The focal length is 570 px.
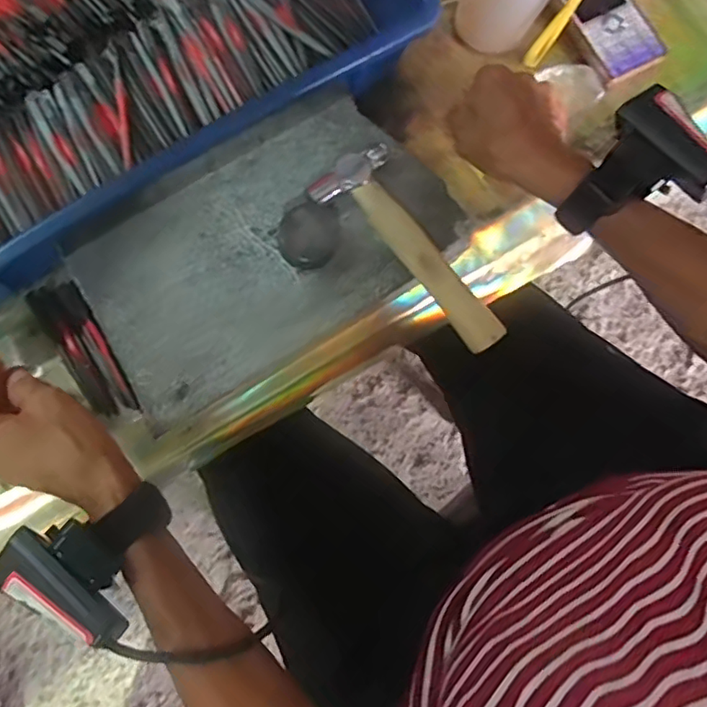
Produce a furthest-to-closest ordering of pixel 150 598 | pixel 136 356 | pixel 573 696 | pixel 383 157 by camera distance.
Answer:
pixel 383 157
pixel 136 356
pixel 150 598
pixel 573 696

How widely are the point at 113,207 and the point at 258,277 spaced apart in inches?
4.18

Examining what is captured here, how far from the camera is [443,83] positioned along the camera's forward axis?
47.6 cm

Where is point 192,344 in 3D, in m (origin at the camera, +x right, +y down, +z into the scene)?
(-0.105, -0.006, 0.354)

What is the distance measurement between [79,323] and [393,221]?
9.12 inches

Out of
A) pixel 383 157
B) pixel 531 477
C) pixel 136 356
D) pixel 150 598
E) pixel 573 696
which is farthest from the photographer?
pixel 531 477

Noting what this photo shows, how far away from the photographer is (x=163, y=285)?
13.97 inches

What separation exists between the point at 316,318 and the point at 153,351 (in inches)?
4.19

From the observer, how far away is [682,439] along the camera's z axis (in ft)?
1.568

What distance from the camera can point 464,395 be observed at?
530 millimetres

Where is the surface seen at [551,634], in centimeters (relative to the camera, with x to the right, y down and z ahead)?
(9.0, 13.2, 29.7)

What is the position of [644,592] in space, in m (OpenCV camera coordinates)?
(0.126, 0.106, 0.288)

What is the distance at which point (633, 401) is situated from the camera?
1.630 ft

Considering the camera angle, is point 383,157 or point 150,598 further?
point 383,157

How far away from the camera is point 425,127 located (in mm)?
471

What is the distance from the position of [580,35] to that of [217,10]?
11.37 inches

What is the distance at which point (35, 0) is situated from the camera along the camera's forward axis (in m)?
0.392

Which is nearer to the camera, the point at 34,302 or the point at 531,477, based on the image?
the point at 34,302

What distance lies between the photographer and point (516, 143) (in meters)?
0.398

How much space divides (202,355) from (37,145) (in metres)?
0.206

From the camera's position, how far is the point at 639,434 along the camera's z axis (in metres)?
0.489

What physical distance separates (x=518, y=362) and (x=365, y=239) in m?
0.205

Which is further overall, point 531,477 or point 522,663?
point 531,477
